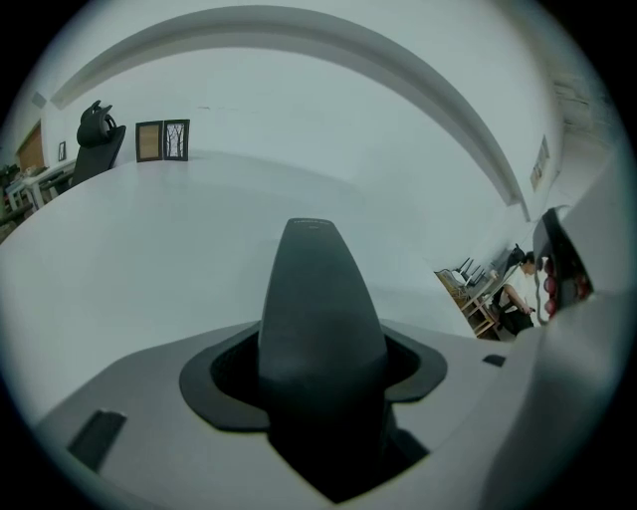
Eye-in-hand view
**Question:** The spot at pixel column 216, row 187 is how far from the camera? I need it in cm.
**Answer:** 27

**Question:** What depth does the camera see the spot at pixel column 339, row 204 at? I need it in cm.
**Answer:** 39

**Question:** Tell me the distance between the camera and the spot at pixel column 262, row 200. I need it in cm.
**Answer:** 29

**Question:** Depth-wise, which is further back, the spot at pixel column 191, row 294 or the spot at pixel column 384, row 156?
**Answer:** spot at pixel column 384, row 156

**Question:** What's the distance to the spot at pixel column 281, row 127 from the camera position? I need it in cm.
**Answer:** 54

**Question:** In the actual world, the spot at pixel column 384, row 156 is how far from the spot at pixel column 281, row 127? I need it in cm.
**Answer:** 51

